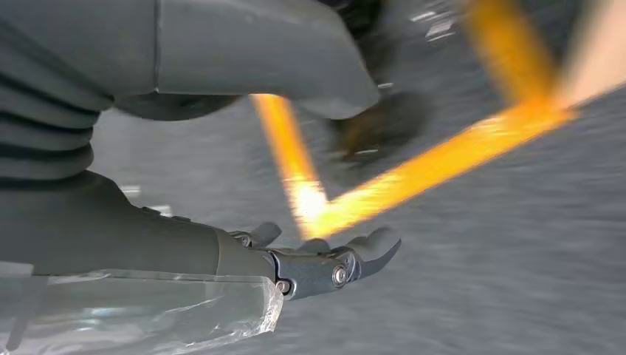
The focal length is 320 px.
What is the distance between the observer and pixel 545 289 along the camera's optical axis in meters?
0.246

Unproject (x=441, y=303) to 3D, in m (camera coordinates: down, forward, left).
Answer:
(0.108, 0.281, -0.115)

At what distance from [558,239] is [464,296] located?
0.085m

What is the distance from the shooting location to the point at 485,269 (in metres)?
0.263

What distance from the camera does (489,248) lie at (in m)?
0.260

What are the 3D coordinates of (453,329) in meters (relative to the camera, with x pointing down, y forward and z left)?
(0.130, 0.278, -0.125)

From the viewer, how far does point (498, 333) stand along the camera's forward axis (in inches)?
10.33

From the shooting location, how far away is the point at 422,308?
11.34 inches

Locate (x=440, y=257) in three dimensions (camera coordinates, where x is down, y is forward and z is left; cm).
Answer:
(6.6, 27.7, -11.2)

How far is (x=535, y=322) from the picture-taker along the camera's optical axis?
0.820ft

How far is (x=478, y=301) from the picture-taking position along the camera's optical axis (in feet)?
0.879

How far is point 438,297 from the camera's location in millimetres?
281

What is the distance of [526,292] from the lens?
9.92 inches
